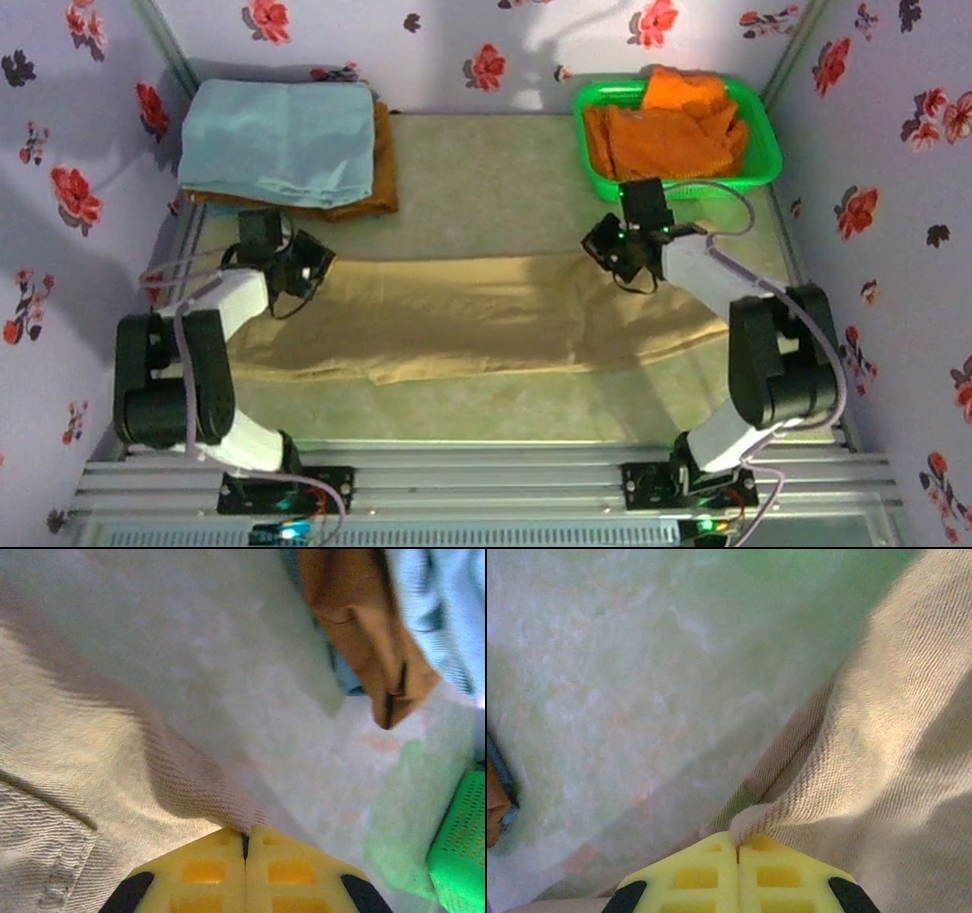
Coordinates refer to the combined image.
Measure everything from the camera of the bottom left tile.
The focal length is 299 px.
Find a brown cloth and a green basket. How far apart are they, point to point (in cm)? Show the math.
Brown cloth: pixel (364, 625), depth ≈ 13.8 cm
Green basket: pixel (461, 844), depth ≈ 45.6 cm
Gap across the image ≈ 36.1 cm
Depth gap = 45.6 − 13.8 = 31.8 cm
Distance = √(gap across the image² + depth gap²) = √(36.1² + 31.8²) = 48.1 cm
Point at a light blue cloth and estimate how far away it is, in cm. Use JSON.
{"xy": [436, 602], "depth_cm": 12.0}
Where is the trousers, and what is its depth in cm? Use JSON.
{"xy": [91, 776], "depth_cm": 11.8}
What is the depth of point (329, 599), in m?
0.13
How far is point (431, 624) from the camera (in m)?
0.13
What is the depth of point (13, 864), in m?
0.10
